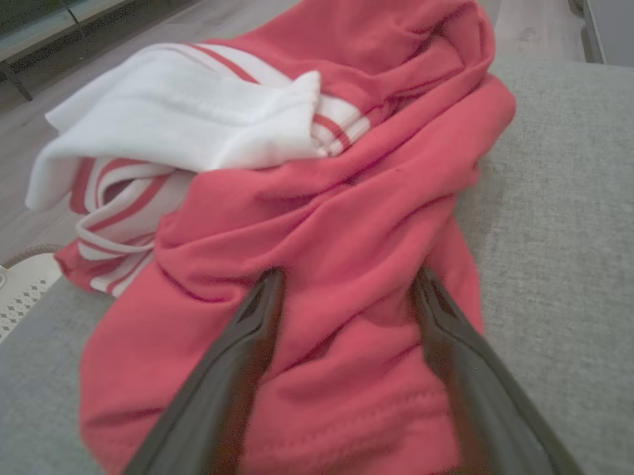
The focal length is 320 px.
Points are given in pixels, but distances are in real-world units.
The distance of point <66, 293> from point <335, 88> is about 13.8 centimetres.
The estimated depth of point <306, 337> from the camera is 8.4 centimetres.
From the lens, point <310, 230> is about 9.6 centimetres away.
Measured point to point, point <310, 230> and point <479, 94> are 7.9 centimetres apart.
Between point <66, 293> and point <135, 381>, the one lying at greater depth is point <66, 293>.
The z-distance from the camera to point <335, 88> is 12.0 centimetres.
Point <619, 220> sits 10.5 centimetres from the camera.
